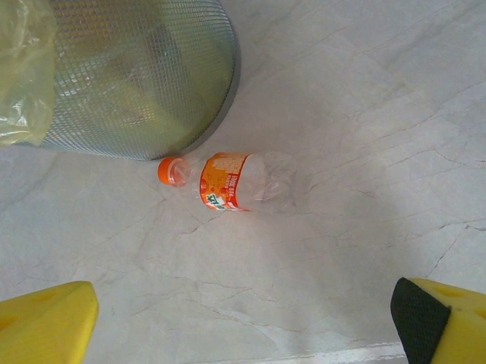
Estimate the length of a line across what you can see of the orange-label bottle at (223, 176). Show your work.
Physical size ≈ 5.4 cm
Opposite edges: (223, 209), (224, 153)
Size in pixels = sqrt((224 - 223)^2 + (209 - 153)^2) = 56 px
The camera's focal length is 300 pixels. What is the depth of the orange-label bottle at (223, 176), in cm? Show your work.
Distance = focal length * physical size / size in pixels = 300 * 5.4 / 56 = 28.9 cm
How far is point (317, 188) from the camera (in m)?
0.292
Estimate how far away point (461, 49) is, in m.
0.257
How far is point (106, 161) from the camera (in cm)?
39.5
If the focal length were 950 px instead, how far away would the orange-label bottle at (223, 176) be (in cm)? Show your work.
Distance = focal length * physical size / size in pixels = 950 * 5.4 / 56 = 91.6 cm
